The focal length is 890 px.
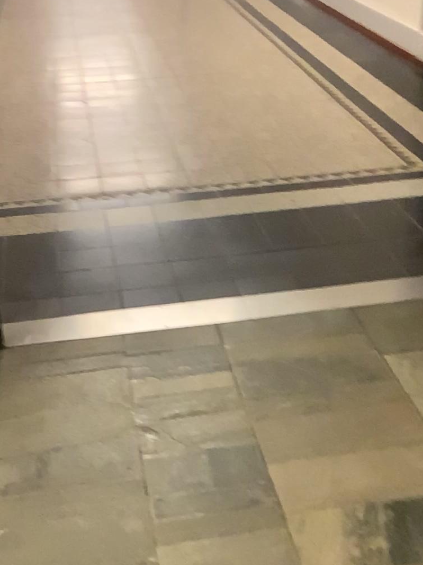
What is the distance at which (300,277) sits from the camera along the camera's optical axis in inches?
125

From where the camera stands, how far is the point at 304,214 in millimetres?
3679

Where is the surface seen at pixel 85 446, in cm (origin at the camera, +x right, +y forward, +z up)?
(-33, 233, -43)

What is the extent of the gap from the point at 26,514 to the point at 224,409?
24.9 inches

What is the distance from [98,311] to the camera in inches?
116

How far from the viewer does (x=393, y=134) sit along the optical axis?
4.66 metres

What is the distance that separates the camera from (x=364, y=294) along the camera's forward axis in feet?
9.98

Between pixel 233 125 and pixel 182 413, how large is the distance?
8.38ft

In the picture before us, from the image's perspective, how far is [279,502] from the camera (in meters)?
2.09

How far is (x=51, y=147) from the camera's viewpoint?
4.53 m

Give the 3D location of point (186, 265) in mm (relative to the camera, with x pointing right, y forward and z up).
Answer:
(-91, 3289, 62)

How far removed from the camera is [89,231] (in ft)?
11.7

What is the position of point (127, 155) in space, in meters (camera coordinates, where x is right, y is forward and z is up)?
(-0.41, 4.41, 0.62)

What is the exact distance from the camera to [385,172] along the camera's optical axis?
4.22 m
